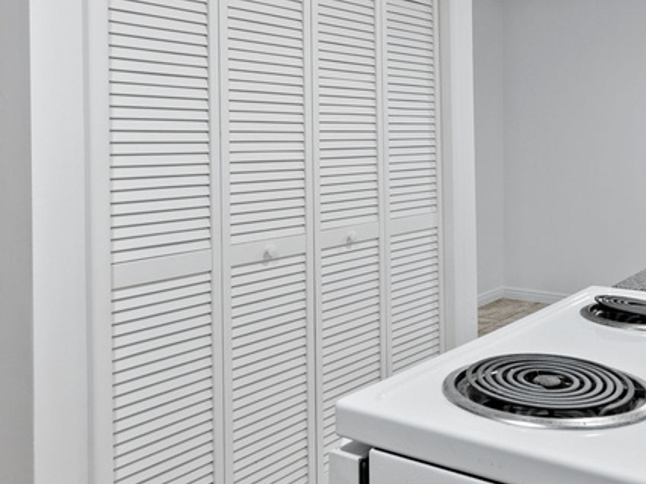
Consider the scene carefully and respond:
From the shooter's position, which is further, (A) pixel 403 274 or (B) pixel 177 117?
(A) pixel 403 274

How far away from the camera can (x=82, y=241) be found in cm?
185

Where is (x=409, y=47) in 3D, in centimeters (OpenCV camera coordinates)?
(33, -75, 286)

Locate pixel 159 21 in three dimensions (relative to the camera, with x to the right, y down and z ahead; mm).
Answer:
(-417, -570, 1971)

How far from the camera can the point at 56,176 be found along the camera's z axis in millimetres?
1774

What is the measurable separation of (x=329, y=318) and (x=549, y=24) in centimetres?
372

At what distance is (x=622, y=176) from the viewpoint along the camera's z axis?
5254 millimetres

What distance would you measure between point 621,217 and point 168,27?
13.7 ft

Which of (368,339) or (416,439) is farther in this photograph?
(368,339)

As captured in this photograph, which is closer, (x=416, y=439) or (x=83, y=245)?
(x=416, y=439)

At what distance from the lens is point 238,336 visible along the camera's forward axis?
230 cm

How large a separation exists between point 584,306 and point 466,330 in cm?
168

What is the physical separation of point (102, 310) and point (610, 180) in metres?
4.31

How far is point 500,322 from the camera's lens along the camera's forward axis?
5.17 metres

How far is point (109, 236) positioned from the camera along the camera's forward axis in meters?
1.92

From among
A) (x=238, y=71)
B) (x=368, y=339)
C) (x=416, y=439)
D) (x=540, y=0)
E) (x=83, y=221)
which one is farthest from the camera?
(x=540, y=0)

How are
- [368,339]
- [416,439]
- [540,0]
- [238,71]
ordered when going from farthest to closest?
[540,0] → [368,339] → [238,71] → [416,439]

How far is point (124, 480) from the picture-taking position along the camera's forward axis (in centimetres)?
204

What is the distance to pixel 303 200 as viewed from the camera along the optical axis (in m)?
2.47

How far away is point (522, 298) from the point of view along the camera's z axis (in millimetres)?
5875

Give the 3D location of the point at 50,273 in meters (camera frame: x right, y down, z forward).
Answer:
(-0.59, 0.06, 1.79)

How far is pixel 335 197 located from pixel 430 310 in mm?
747

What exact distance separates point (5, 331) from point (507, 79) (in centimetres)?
464
